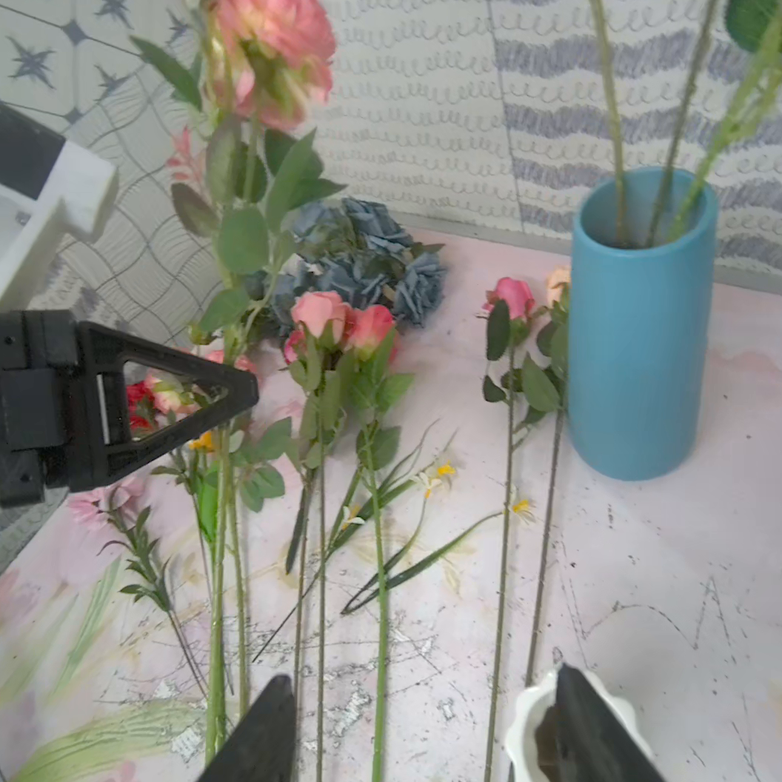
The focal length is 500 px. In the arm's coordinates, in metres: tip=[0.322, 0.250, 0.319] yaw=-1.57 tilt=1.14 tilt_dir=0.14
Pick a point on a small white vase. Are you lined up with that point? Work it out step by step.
Small white vase: at (520, 744)
Going straight down, the gripper lands at: (512, 763)
Error right in the image ≈ 0.004 m
Error up in the image ≈ 0.006 m
Image right, in the arm's axes = (cos(yaw), sin(yaw)) = (cos(-1.57), sin(-1.57)) = (0.001, -1.000)
Image up, in the arm's axes = (-sin(yaw), cos(yaw)) = (1.000, 0.001)
Move = error right × image right + error up × image up = 0.004 × (0.001, -1.000) + 0.006 × (1.000, 0.001) = (0.006, -0.004) m
New position = tip + move = (0.322, 0.250) + (0.006, -0.004) = (0.328, 0.246) m
Distance to move = √(0.006² + (-0.004)²) = 0.007 m
Lined up (within 0.02 m)? 0.007 < 0.02, so yes
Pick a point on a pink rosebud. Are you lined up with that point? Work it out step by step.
Pink rosebud: at (318, 312)
Going straight down, the gripper lands at: (512, 763)
Error right in the image ≈ -0.168 m
Error up in the image ≈ 0.368 m
Image right, in the arm's axes = (cos(yaw), sin(yaw)) = (cos(-1.57), sin(-1.57)) = (0.001, -1.000)
Image up, in the arm's axes = (-sin(yaw), cos(yaw)) = (1.000, 0.001)
Move = error right × image right + error up × image up = -0.168 × (0.001, -1.000) + 0.368 × (1.000, 0.001) = (0.368, 0.168) m
New position = tip + move = (0.322, 0.250) + (0.368, 0.168) = (0.690, 0.418) m
Distance to move = √(0.368² + 0.168²) = 0.405 m
Lined up (within 0.02 m)? 0.405 ≥ 0.02, so no
